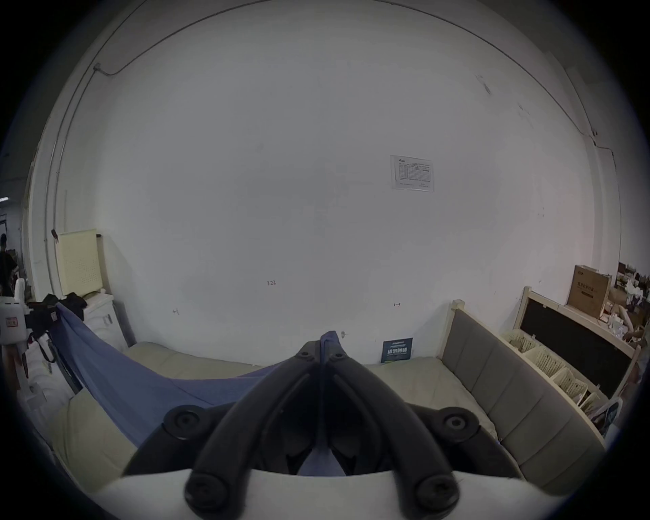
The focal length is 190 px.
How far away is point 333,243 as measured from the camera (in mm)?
840

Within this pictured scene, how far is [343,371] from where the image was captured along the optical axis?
0.076m

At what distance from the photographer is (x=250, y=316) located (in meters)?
0.892

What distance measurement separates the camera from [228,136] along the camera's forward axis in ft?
2.386

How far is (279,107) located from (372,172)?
0.545m

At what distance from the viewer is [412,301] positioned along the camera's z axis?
90.1cm

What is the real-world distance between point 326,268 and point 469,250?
78.9 cm

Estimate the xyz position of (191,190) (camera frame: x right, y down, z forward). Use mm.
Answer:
(-672, -353, 772)

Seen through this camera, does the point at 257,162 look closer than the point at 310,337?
Yes

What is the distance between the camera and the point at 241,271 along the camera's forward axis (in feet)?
2.795

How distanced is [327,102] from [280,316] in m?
1.062

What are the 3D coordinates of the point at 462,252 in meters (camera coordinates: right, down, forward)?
(0.736, -0.045, 0.860)

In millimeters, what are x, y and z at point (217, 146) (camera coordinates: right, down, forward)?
(-522, -555, 735)

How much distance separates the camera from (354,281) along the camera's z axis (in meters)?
0.874

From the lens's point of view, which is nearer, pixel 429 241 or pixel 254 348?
pixel 429 241

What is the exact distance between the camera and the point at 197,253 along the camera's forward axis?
833mm

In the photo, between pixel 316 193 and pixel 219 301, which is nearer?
pixel 316 193

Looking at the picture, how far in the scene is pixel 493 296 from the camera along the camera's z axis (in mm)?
920

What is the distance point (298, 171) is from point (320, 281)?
0.502 m

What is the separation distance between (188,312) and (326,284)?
0.801 metres

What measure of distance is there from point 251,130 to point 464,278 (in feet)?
4.393
